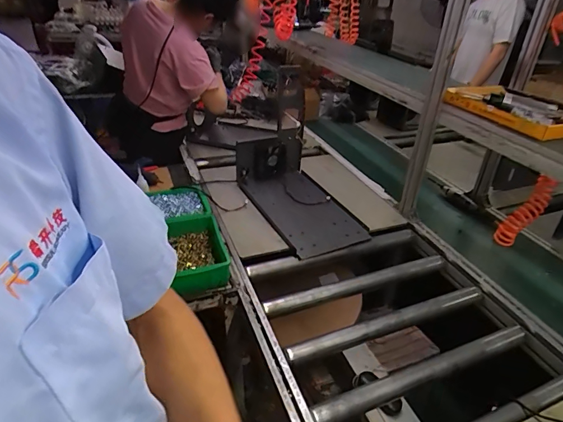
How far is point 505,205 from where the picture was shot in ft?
4.976

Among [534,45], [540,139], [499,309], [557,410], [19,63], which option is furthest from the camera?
[534,45]

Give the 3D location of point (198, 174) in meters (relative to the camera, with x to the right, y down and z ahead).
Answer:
(-0.317, -0.138, 1.492)

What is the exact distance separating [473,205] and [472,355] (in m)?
0.702

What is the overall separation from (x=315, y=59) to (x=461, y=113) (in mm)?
811

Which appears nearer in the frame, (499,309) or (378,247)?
(499,309)

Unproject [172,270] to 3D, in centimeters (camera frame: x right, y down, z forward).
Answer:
(-10.5, 5.7, 37.7)

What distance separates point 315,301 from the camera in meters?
1.016

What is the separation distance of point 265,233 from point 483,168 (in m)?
0.780

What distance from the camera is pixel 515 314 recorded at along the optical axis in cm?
98.1

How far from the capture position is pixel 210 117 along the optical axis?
6.328ft

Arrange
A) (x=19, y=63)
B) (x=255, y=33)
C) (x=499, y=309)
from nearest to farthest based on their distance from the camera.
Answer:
(x=19, y=63) < (x=499, y=309) < (x=255, y=33)

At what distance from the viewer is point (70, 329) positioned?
0.234 m

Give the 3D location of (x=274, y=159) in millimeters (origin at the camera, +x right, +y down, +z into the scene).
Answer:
(-26, -193, 1446)

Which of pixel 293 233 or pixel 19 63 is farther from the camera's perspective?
pixel 293 233

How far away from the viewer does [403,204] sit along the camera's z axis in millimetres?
1344

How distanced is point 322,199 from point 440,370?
0.698 m

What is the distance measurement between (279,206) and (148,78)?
0.708 m

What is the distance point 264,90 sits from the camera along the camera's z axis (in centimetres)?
224.0

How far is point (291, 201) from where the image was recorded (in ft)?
4.460

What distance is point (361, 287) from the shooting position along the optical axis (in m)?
1.062

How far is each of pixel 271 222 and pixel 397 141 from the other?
40.33 inches

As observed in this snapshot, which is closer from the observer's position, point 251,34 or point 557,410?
point 557,410
